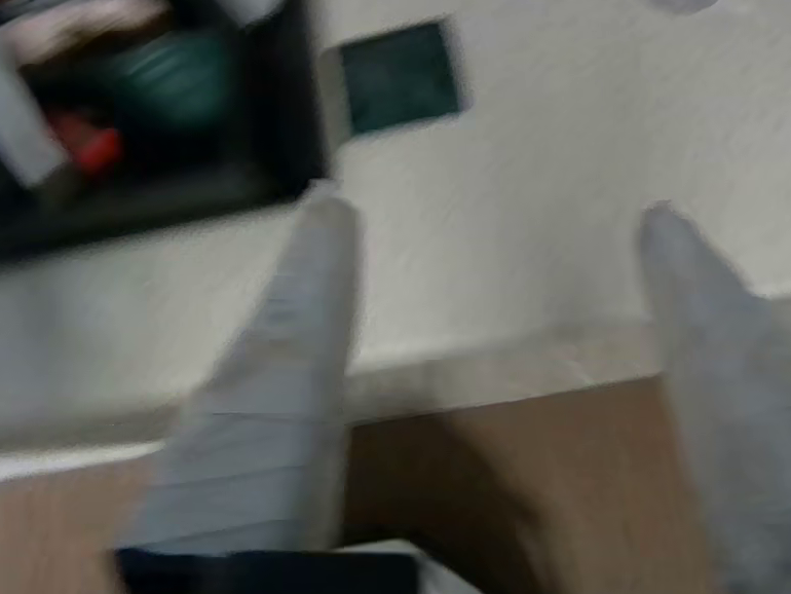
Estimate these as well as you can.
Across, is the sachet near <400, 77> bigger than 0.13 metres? No.
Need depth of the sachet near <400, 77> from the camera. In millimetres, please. Approx. 441 millimetres.
